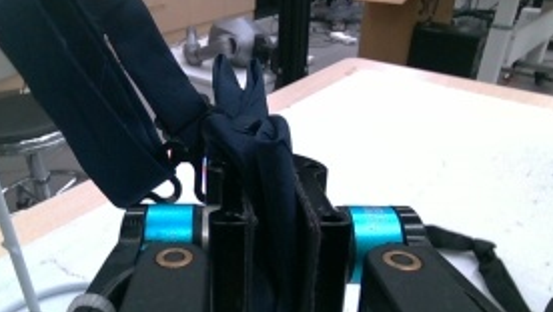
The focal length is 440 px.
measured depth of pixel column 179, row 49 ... 291.9 cm.
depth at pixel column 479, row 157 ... 46.5 cm.
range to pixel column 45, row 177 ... 115.5 cm.
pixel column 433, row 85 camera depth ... 64.4 cm.
